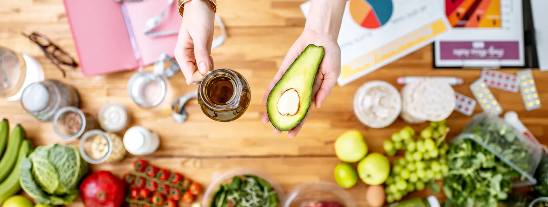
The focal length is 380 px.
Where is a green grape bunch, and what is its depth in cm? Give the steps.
Location: (416, 159)
Edges: (388, 202), (444, 120)
Span in pixels = √((444 − 388)² + (202 − 120)²) = 99 px
True span ≈ 19.4 cm
Depth = focal length × true span ÷ span in pixels = 380 × 19.4 ÷ 99 = 74.5 cm
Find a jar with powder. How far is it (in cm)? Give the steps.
Location: (48, 98)
Edges: (21, 102), (77, 94)
Span in pixels = √((77 − 21)² + (102 − 94)²) = 57 px
True span ≈ 10.9 cm
Depth = focal length × true span ÷ span in pixels = 380 × 10.9 ÷ 57 = 72.7 cm
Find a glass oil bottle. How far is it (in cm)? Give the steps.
Location: (223, 95)
Edges: (217, 69), (231, 120)
Span in pixels = √((231 − 217)² + (120 − 69)²) = 53 px
True span ≈ 7.5 cm
Depth = focal length × true span ÷ span in pixels = 380 × 7.5 ÷ 53 = 53.8 cm
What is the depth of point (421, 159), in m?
0.74
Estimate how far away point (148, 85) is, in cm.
78.3
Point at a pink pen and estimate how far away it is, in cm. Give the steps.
Location: (442, 78)
Edges: (397, 79), (463, 81)
Span in pixels = √((463 − 397)² + (81 − 79)²) = 66 px
True span ≈ 13.7 cm
Depth = focal length × true span ÷ span in pixels = 380 × 13.7 ÷ 66 = 78.9 cm
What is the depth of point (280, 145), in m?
0.78
